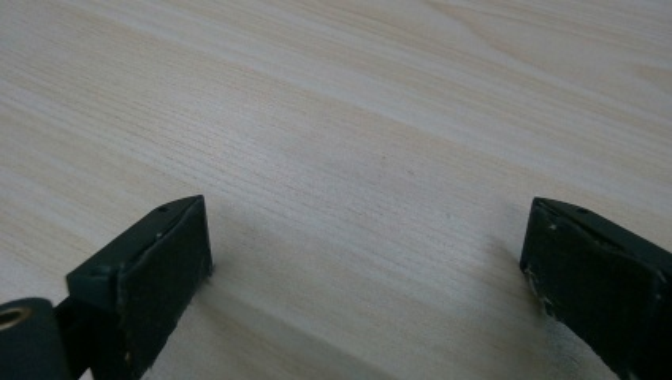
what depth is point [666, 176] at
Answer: 11 cm
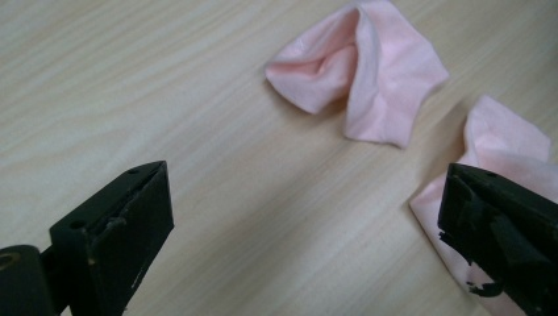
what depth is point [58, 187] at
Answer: 15 cm
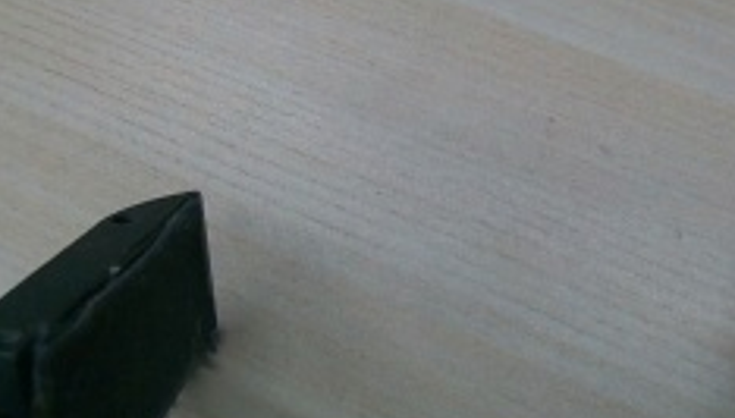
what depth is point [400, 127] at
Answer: 12 cm
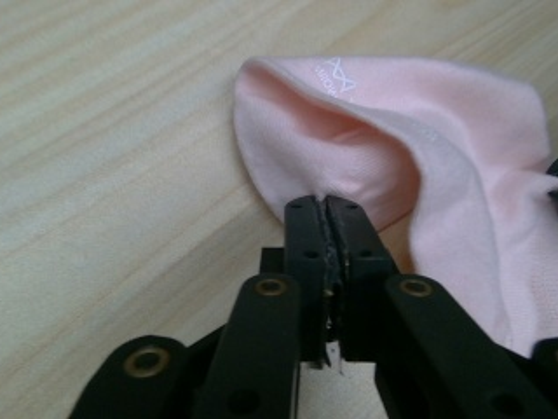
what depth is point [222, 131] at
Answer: 12 cm
